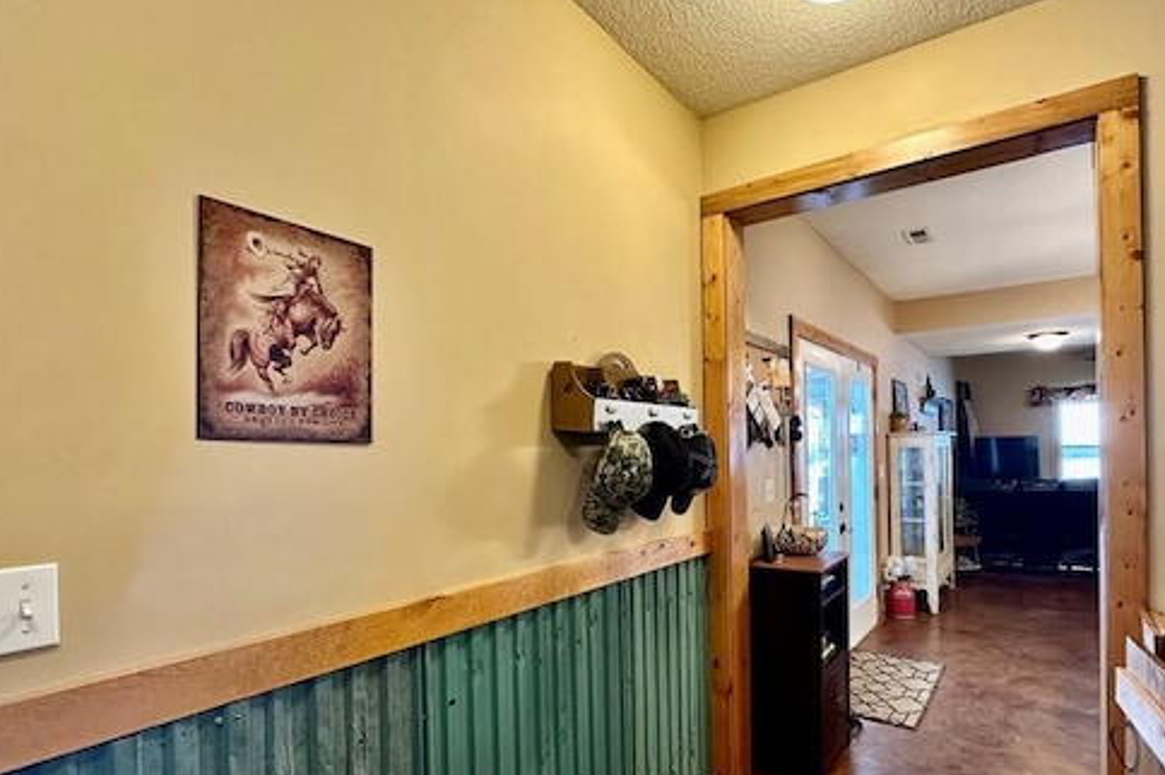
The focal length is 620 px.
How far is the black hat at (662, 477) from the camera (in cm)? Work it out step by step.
Opposite edges: (662, 421), (655, 520)
Real span ~ 30.7 cm
Span in the image = sqrt((662 - 655)**2 + (520 - 421)**2) = 99 px
Distance from the camera = focal length * real span / span in the image = 620 * 30.7 / 99 = 192.3 cm
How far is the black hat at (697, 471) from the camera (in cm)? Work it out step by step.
Opposite edges: (693, 428), (683, 514)
Real span ~ 28.1 cm
Span in the image = sqrt((693 - 683)**2 + (514 - 428)**2) = 87 px
Distance from the camera = focal length * real span / span in the image = 620 * 28.1 / 87 = 200.3 cm
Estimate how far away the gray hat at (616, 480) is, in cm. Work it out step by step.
Opposite edges: (643, 437), (589, 530)
Real span ~ 30.6 cm
Span in the image = sqrt((643 - 589)**2 + (530 - 437)**2) = 108 px
Distance from the camera = focal length * real span / span in the image = 620 * 30.6 / 108 = 175.7 cm
